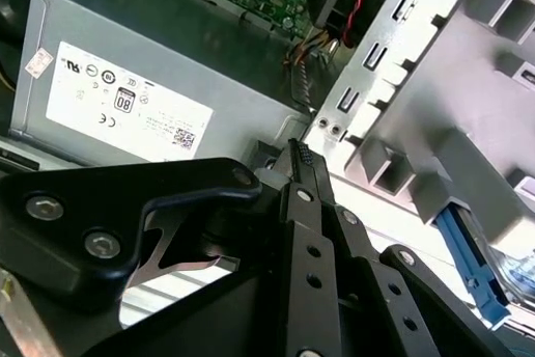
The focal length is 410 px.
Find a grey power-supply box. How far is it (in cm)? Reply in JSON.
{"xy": [139, 72], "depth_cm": 19.6}
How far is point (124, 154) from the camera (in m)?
0.220
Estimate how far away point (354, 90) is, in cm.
18.3
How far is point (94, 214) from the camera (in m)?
0.079
